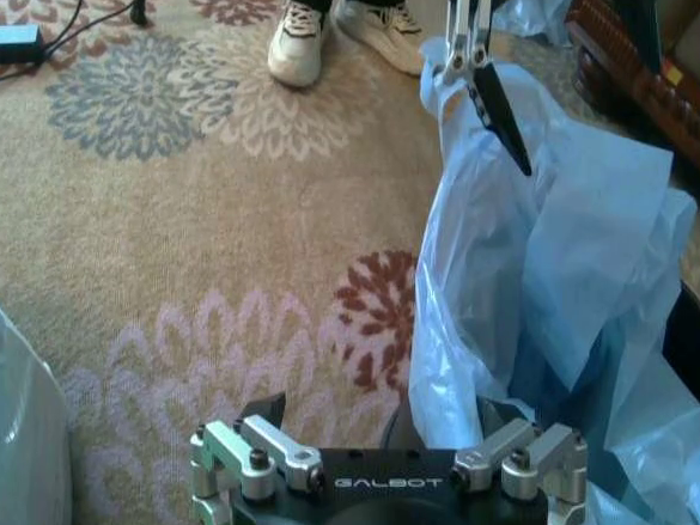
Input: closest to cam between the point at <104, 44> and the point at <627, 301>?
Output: The point at <627, 301>
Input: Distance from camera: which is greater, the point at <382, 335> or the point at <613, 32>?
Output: The point at <613, 32>
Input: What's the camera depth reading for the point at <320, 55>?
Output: About 85.8 cm
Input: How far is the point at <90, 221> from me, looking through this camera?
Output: About 58.4 cm
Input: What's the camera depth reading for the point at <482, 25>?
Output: About 23.9 cm
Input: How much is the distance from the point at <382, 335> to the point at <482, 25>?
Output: About 37.1 cm
